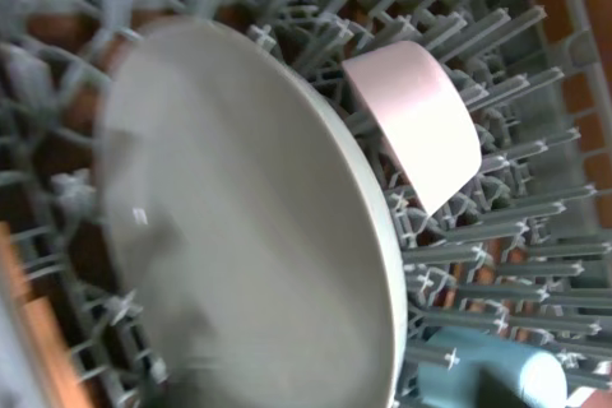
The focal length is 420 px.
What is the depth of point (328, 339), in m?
0.168
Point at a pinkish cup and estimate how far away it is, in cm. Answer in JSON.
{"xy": [420, 116], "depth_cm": 23.2}
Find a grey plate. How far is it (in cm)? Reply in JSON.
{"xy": [249, 230], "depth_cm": 18.3}
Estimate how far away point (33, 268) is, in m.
0.223
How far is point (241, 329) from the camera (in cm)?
20.4
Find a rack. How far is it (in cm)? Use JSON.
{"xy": [592, 191], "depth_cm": 36.1}
